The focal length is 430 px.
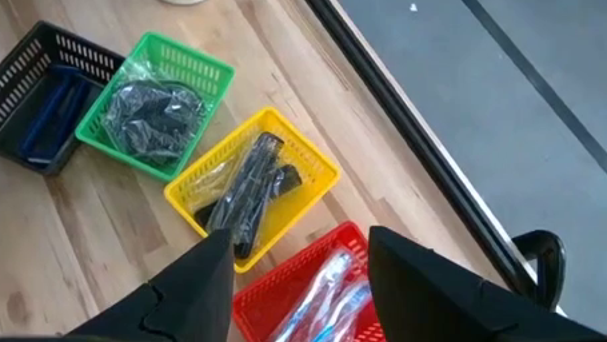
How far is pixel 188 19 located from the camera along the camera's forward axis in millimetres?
562

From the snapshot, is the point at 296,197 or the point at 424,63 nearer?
the point at 296,197

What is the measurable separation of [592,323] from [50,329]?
1628 mm

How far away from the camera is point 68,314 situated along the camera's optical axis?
0.399m

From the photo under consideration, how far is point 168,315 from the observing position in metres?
0.061

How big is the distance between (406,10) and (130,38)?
1551mm

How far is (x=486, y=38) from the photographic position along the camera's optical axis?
189.0cm

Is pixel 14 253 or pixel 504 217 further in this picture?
pixel 504 217

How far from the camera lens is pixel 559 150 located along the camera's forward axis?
1735 millimetres

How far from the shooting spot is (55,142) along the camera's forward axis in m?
0.458

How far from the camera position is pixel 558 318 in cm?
6.6

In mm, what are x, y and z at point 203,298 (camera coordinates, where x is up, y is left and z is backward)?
(-21, 17, -71)

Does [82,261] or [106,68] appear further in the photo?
[106,68]

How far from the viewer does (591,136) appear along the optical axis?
5.915 feet

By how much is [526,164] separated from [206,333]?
1.798 metres

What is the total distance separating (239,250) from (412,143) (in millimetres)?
260

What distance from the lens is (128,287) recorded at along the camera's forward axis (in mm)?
422

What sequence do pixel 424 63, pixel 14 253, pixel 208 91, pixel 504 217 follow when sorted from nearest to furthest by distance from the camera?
pixel 14 253 < pixel 208 91 < pixel 504 217 < pixel 424 63

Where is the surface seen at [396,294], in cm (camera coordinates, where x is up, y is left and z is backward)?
(-2.5, -1.9, -8.9)

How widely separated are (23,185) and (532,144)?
5.681 feet

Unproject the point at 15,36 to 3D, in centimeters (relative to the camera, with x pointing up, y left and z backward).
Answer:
(16.4, 35.2, -49.5)

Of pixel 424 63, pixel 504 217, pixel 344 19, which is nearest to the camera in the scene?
pixel 344 19

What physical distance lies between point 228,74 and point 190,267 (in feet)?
1.417
